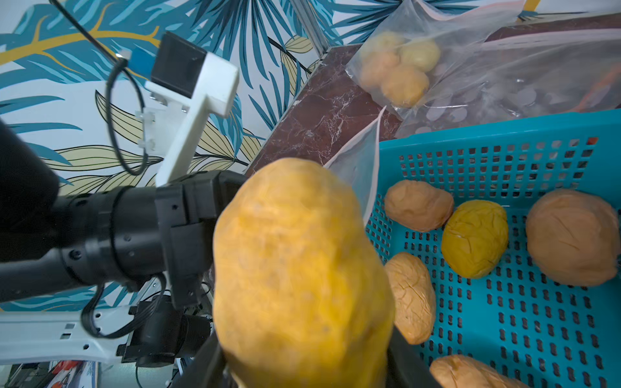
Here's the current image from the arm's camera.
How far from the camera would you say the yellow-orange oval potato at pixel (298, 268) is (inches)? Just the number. 2.4
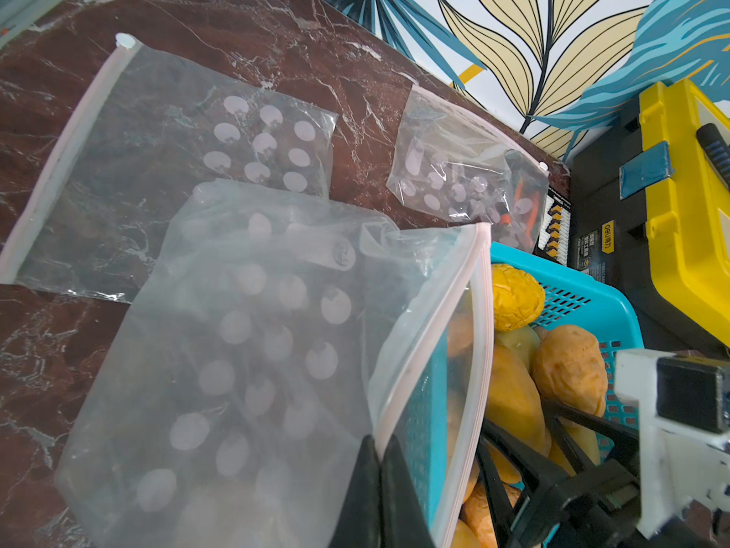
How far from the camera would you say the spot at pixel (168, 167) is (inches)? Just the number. 12.0
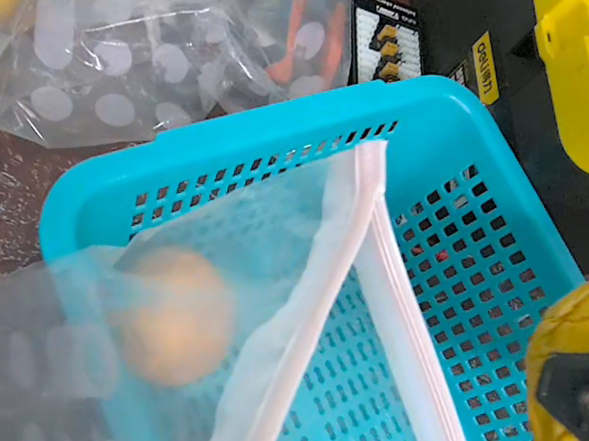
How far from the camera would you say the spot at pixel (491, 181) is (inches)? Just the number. 14.3
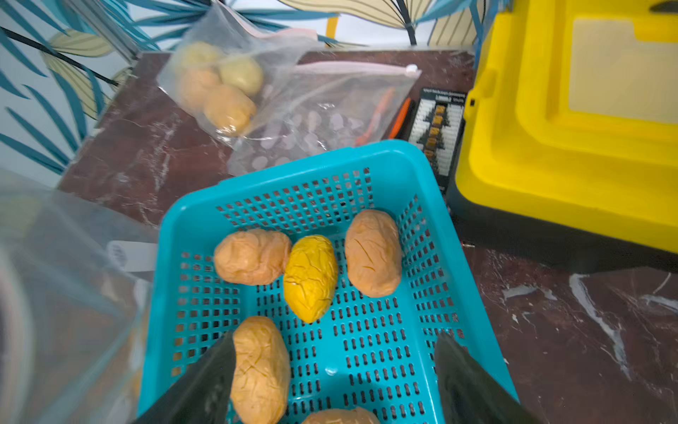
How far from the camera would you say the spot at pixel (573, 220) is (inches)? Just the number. 5.6
